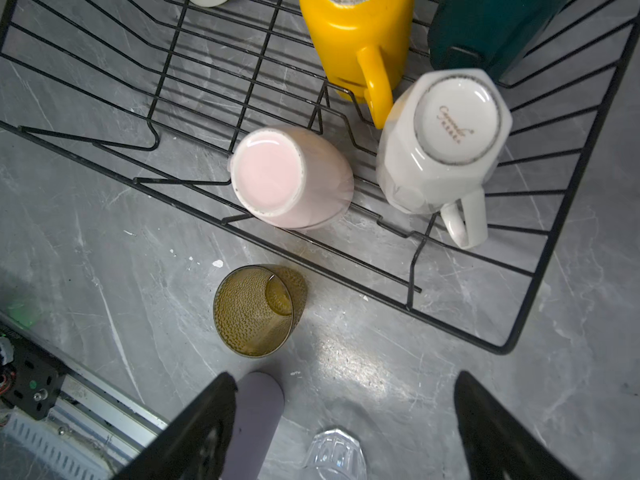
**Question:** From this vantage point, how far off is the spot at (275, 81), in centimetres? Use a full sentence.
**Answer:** Relative to the camera, the spot at (275, 81) sits at a depth of 30.4 cm.

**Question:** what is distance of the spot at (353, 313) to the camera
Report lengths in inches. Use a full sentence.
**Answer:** The spot at (353, 313) sits 11.6 in from the camera.

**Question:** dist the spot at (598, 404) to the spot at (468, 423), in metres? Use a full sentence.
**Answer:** The spot at (598, 404) and the spot at (468, 423) sit about 0.289 m from each other.

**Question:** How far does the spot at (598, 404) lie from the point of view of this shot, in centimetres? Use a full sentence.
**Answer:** The spot at (598, 404) lies at roughly 24.2 cm from the camera.

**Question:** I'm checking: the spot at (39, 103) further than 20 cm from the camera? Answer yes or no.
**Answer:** Yes.

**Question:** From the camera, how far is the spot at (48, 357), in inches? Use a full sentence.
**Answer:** Looking through the camera, the spot at (48, 357) is about 14.9 in away.

